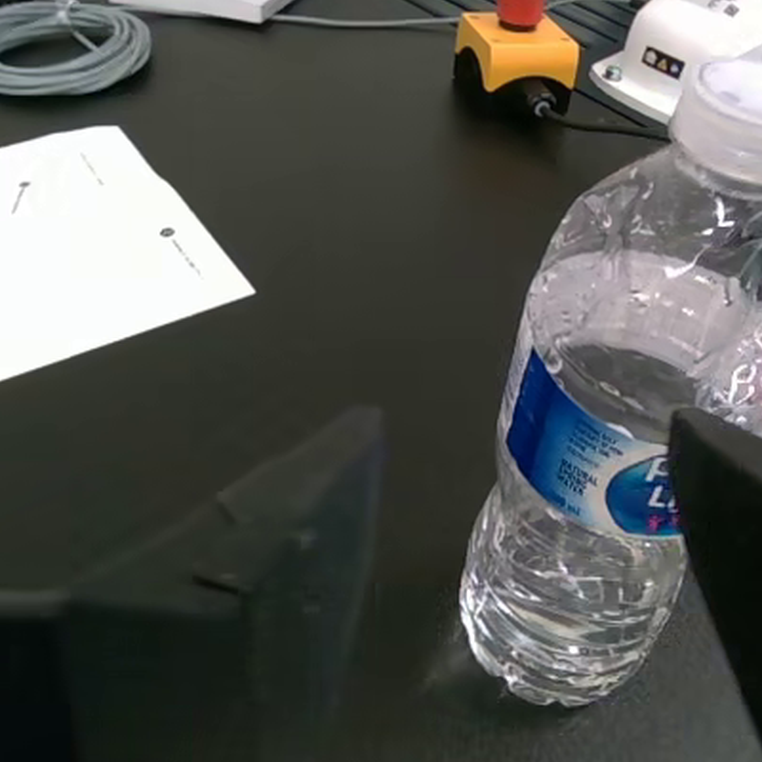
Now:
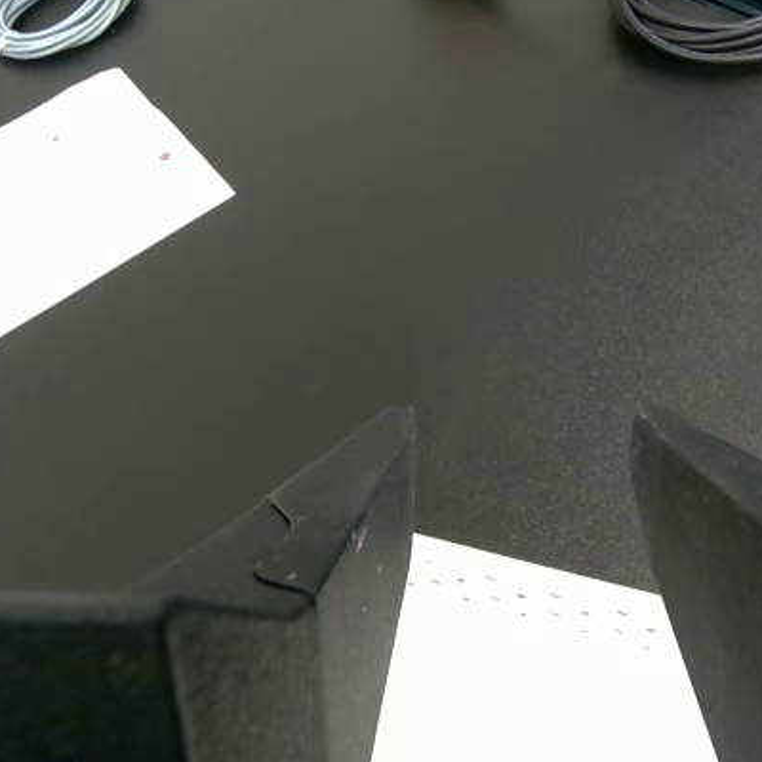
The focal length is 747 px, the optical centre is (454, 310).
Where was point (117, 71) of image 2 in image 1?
[115, 130]
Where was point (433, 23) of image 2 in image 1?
[492, 159]
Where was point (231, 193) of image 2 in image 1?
[250, 290]
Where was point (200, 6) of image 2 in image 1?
[225, 88]
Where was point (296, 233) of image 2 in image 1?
[333, 354]
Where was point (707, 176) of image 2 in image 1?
out of view
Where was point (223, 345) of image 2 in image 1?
[226, 486]
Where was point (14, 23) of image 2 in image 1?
out of view
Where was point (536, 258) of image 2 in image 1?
hidden
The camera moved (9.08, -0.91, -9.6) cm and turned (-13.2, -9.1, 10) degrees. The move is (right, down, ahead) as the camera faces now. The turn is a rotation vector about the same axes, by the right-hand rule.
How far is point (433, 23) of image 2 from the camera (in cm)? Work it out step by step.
In image 1: (492, 159)
Lens distortion: small
Without the rotation = (492, 159) rotated by (13.2, 9.1, -10) degrees = (575, -53)
Shift in x = 575 − 433 = 142 px
Pixels from centre = 575 − 454 = 121 px
Depth = (focal length × move right − pixels from centre × move ahead) / shift = (747 × 9.08 − 121 × (-9.6)) / 142 = (6782.76 − (-1161.6)) / 142 = 7944.36 / 142 = 55.9 cm
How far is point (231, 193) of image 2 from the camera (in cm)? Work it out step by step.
In image 1: (250, 290)
Lens distortion: small
Without the rotation = (250, 290) rotated by (13.2, 9.1, -10) degrees = (354, 143)
Shift in x = 354 − 231 = 123 px
Pixels from centre = 354 − 454 = -100 px
Depth = (focal length × move right − pixels from centre × move ahead) / shift = (747 × 9.08 − (-100) × (-9.6)) / 123 = (6782.76 − 960) / 123 = 5822.76 / 123 = 47.3 cm
